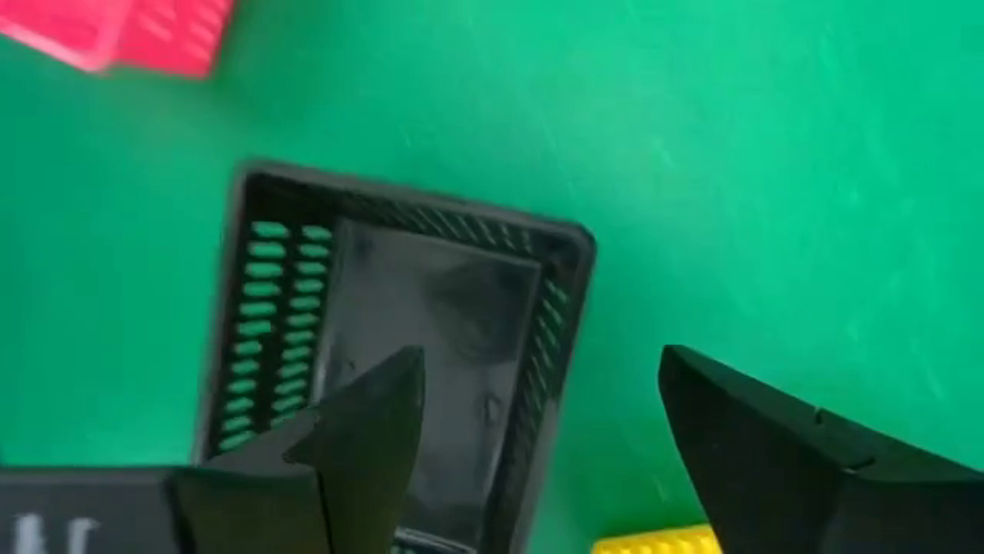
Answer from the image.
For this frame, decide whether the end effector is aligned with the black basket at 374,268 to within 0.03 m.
No.
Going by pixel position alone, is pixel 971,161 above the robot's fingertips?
Yes.
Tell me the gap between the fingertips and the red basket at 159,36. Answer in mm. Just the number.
179
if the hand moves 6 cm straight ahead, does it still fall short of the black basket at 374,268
Yes.
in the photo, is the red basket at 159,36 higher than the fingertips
Yes.
